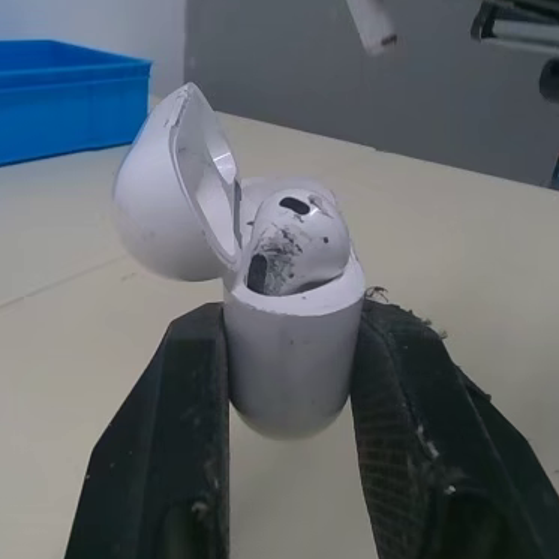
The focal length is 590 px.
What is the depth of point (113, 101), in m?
0.567
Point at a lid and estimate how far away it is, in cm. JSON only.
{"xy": [177, 186], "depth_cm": 7.4}
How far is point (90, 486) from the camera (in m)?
0.061
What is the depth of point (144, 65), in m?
0.578
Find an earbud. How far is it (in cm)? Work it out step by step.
Position in the image: (297, 246)
Endpoints: (298, 189), (298, 292)
Size in the image = 292 - 189 = 103 px
Actual size ≈ 1.4 cm
Depth = focal length × actual size / size in the image = 590 × 1.4 / 103 = 8.0 cm
